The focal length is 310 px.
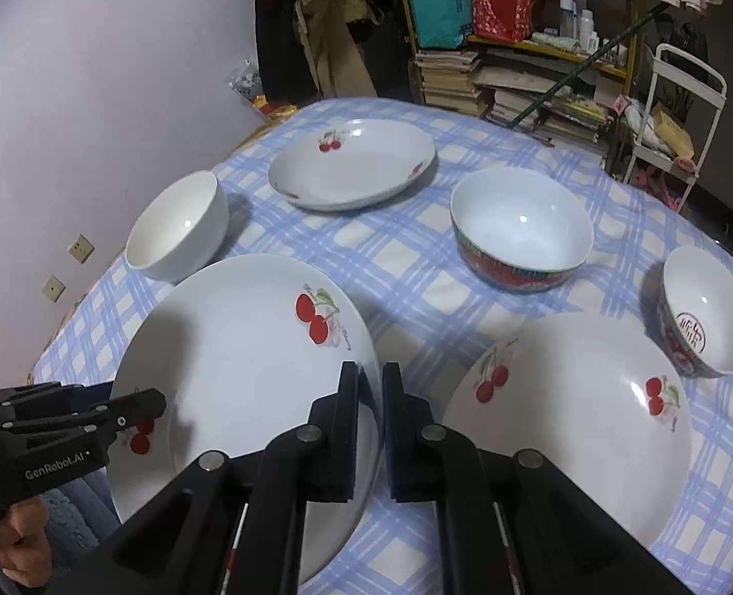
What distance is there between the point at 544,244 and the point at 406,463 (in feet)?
0.768

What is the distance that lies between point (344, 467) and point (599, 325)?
0.193 m

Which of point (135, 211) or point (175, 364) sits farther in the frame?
point (135, 211)

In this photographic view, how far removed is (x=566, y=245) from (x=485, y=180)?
0.281 ft

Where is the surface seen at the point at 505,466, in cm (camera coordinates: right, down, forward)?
(3.6, 4.3, 6.7)

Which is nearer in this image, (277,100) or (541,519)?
(541,519)

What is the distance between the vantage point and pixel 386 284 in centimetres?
24.6

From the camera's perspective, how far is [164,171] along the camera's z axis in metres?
0.946

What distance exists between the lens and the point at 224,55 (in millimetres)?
826

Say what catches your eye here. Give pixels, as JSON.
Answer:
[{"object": "smaller red-patterned bowl", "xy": [705, 315]}, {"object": "white cart", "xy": [689, 82]}]

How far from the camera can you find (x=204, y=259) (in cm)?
28.4

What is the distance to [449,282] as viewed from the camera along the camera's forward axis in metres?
0.239

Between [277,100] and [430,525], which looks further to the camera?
[277,100]

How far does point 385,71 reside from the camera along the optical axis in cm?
92.3

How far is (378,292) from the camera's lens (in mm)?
244

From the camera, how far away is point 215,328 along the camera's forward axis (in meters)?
0.182

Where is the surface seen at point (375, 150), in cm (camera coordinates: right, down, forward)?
(1.1, -18.3, 36.3)

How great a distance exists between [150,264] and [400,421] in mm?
272
